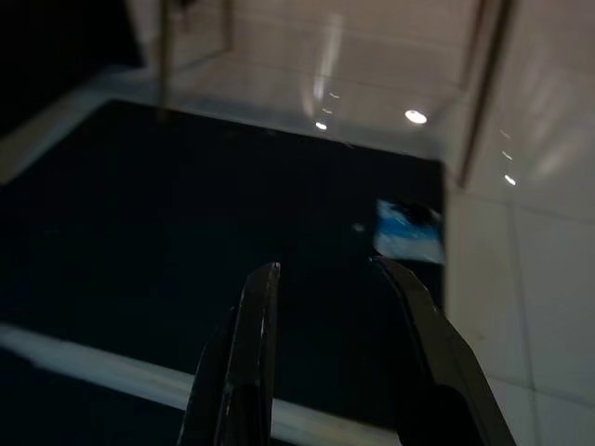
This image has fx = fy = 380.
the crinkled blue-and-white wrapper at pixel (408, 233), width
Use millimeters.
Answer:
174mm, roughly.
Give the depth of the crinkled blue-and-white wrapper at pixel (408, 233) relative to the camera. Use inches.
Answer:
Depth: 38.0in.
